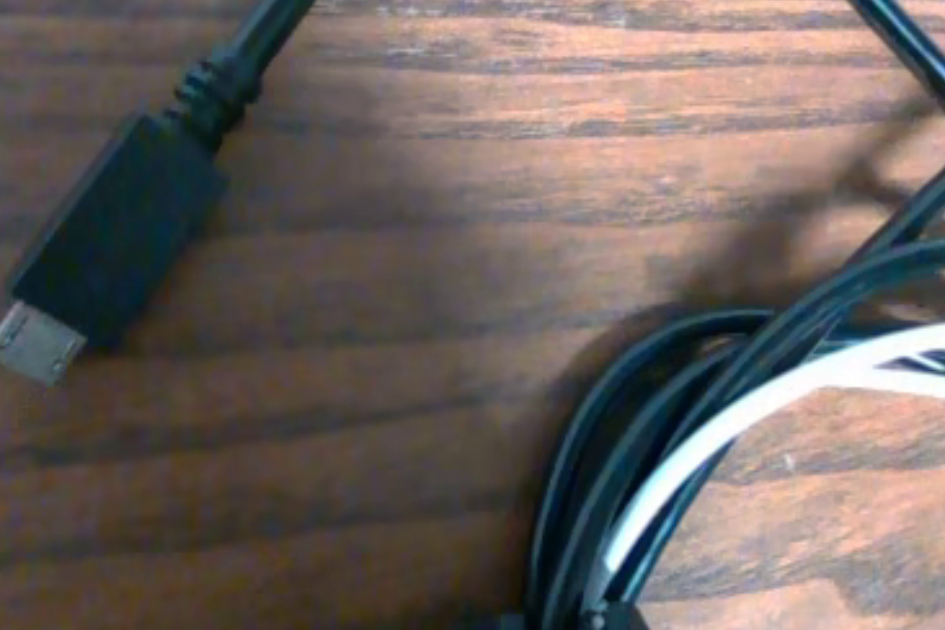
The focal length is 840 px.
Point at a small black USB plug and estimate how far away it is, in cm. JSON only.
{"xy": [96, 262], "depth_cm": 8.4}
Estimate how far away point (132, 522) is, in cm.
8.7
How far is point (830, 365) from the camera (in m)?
0.111
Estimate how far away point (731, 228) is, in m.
0.117
